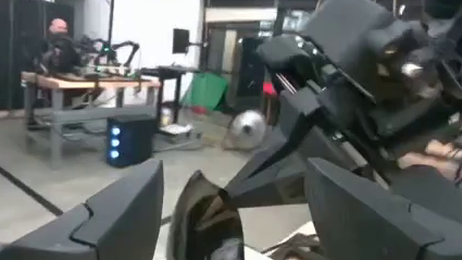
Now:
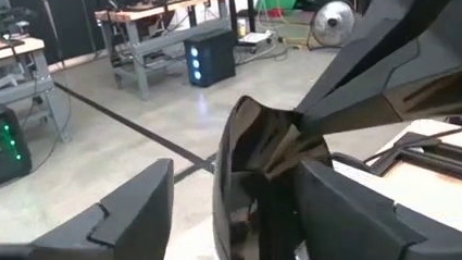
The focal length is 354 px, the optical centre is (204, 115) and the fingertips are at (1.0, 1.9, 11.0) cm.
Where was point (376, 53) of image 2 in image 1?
[271, 159]
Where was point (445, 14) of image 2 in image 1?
[302, 144]
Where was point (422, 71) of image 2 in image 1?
[294, 171]
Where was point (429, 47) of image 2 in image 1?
[297, 160]
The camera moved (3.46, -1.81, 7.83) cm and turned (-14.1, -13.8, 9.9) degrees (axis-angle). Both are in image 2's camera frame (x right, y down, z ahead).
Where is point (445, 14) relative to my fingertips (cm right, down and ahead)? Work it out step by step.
Match in image 1: (302, 144)
Lens distortion: too large to triangulate
Depth by eye ≈ 11.4 cm
Right of the camera = (x - centre x) × depth / focal length = (445 - 204) × 11.4 / 354 = 7.8 cm
Down from the camera = (y - centre y) × depth / focal length = (14 - 115) × 11.4 / 354 = -3.3 cm
Offset = (right, down, depth) - fingertips = (7.8, -3.3, 11.4) - (1.0, 1.9, 11.0) = (6.8, -5.2, 0.4) cm
Is that point where the fingertips would close? no
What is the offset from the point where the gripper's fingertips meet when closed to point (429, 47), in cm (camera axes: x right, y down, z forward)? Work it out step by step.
Match in image 1: (297, 160)
Lens distortion: small, but there's too little parallax to triangulate reliably
Depth by eye ≈ 11.8 cm
Right of the camera = (x - centre x) × depth / focal length = (429 - 204) × 11.8 / 354 = 7.5 cm
Down from the camera = (y - centre y) × depth / focal length = (47 - 115) × 11.8 / 354 = -2.3 cm
Offset = (right, down, depth) - fingertips = (7.5, -2.3, 11.8) - (1.0, 1.9, 11.0) = (6.5, -4.2, 0.8) cm
Is that point where the fingertips would close? no
